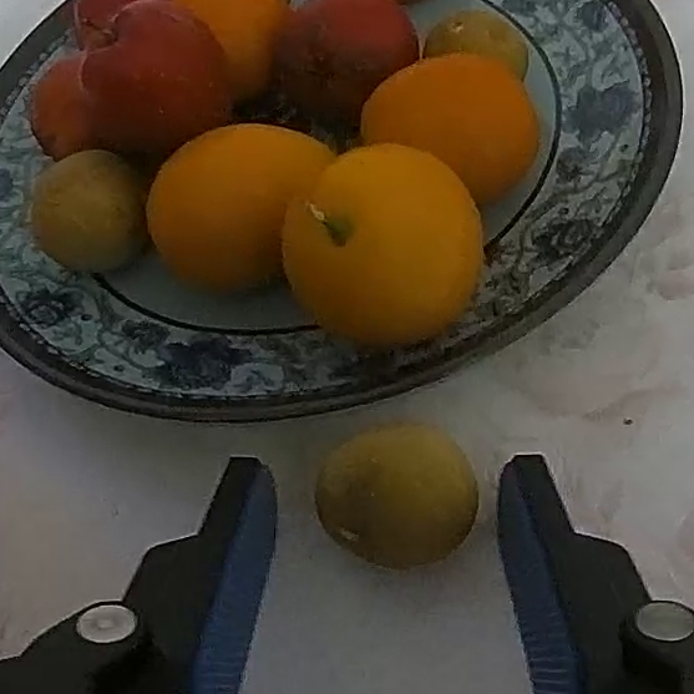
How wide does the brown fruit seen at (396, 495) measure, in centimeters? Maybe 2.6 centimeters.
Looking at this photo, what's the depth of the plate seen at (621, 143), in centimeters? That's 15.4 centimeters.
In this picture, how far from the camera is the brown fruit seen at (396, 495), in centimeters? Looks like 11.3 centimeters.
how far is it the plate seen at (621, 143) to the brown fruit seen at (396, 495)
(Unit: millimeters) ~88 millimeters
